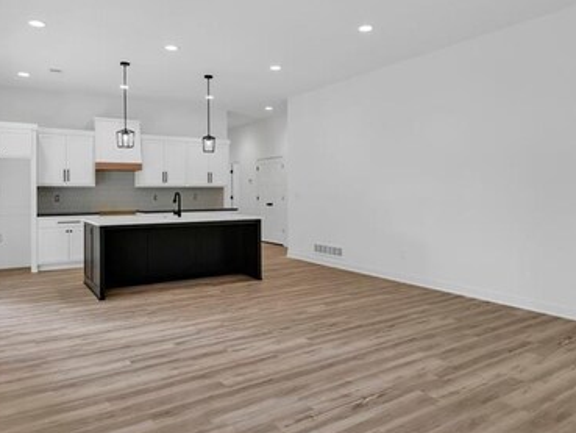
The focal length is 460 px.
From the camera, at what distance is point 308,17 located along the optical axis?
4777mm

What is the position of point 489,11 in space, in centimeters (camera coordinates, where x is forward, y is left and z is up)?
(456, -207, 210)

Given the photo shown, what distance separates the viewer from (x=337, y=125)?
302 inches

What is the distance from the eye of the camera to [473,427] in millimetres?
2487

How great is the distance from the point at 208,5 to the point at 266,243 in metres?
7.55

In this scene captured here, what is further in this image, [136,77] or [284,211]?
[284,211]

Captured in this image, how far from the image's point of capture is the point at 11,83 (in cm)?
766

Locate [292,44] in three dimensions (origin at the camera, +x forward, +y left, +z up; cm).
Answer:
(563, -7, 214)

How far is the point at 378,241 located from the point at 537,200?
253cm

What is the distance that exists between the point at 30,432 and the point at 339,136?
612 cm

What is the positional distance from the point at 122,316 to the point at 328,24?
380 centimetres

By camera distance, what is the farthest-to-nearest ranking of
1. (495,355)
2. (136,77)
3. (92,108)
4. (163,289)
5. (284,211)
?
(284,211) > (92,108) > (136,77) > (163,289) > (495,355)

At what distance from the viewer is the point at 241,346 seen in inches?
151

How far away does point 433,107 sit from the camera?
596 centimetres

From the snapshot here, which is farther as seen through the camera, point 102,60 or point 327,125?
point 327,125

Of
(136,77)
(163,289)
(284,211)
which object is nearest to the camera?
(163,289)

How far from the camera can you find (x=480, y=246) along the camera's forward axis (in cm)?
543

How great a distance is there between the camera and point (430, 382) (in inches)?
121

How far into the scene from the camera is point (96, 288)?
5808 millimetres

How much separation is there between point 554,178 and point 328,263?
4099mm

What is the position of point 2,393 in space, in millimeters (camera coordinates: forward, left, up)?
(3026, 1809, -1118)

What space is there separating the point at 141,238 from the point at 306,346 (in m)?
3.43

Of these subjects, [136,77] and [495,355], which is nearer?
[495,355]
